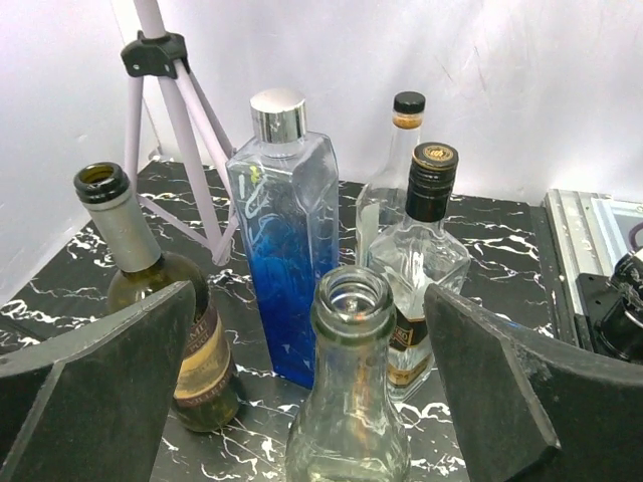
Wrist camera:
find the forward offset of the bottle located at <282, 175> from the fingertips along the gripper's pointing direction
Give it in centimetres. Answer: ~10.6 centimetres
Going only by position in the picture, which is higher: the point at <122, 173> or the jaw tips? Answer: The point at <122, 173>
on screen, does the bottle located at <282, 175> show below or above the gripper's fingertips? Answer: Above
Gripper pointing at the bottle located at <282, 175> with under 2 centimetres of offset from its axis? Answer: No
